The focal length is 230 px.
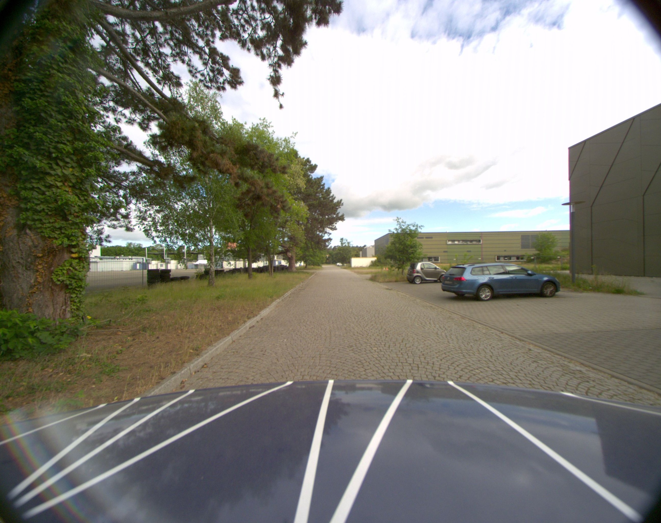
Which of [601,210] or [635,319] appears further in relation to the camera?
[601,210]

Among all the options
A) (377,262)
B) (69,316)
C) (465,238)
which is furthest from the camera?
(465,238)

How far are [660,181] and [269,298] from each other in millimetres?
22471

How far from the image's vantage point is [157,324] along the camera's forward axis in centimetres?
542

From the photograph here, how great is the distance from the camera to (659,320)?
597cm

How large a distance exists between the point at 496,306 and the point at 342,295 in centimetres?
657

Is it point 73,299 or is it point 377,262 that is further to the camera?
point 377,262

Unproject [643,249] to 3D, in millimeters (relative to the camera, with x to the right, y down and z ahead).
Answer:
(18785, -899, 13998)

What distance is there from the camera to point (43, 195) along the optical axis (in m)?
3.34

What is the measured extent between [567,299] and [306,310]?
33.1ft

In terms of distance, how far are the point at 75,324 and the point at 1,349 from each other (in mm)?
1025

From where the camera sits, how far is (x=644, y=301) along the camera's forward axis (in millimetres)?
8148

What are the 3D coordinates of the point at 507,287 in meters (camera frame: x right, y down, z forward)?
(6.84, 0.90, 9.02)

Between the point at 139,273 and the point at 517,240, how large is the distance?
9072cm

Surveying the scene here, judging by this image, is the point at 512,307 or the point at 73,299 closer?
the point at 73,299

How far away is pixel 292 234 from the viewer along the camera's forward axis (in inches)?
765

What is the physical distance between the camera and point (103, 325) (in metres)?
5.00

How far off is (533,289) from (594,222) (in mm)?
13733

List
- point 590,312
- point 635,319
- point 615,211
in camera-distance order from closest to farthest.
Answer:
point 635,319, point 590,312, point 615,211

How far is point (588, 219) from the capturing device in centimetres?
1689

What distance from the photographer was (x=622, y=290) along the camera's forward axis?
927cm

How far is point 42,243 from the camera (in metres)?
3.35

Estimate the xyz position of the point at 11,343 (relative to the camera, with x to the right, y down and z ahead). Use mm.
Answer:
(-4078, 1011, 2954)
